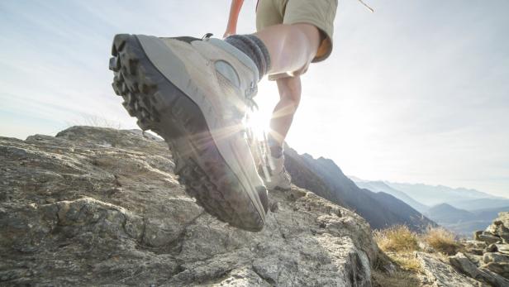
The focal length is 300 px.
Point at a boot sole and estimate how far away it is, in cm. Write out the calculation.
Position in the image: (181, 135)
Opposite edges: (113, 40), (252, 231)
Apparent size = sqrt((252 - 113)^2 + (231 - 40)^2) = 236 px
True size: about 29.8 cm
Depth = focal length * true size / apparent size = 300 * 29.8 / 236 = 37.9 cm
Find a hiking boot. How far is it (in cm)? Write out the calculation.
Position in the image: (196, 116)
Opposite edges: (149, 36), (260, 228)
Apparent size = sqrt((260 - 149)^2 + (228 - 36)^2) = 222 px
True size: about 28.4 cm
Depth = focal length * true size / apparent size = 300 * 28.4 / 222 = 38.4 cm
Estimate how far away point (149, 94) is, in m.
0.353
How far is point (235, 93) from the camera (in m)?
0.406
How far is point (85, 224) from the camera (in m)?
0.454
